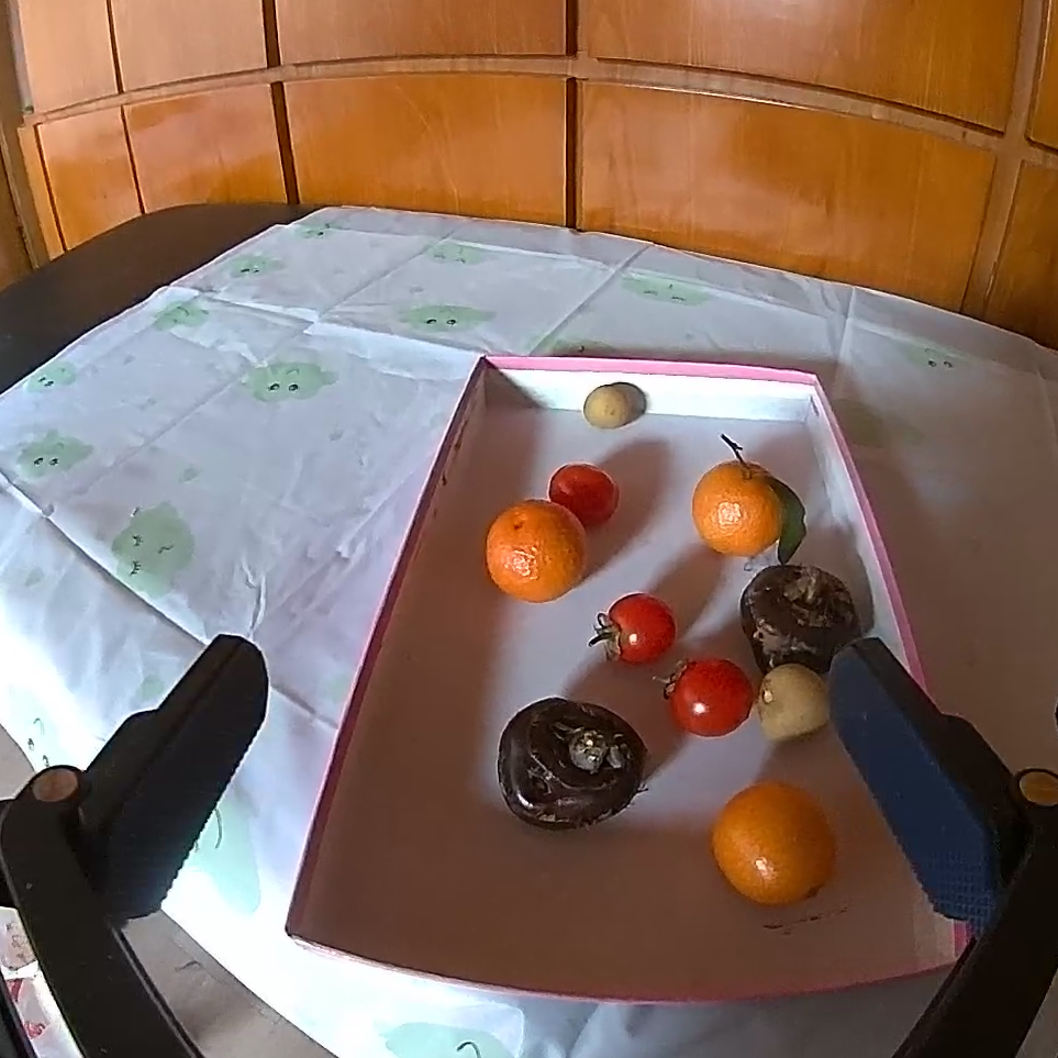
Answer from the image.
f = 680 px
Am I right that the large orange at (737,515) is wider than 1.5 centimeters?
yes
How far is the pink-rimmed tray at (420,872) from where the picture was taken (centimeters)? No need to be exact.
about 18 centimeters
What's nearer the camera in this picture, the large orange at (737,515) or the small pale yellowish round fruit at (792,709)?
the small pale yellowish round fruit
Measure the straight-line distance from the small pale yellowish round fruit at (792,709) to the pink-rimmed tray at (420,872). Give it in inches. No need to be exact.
about 5 inches
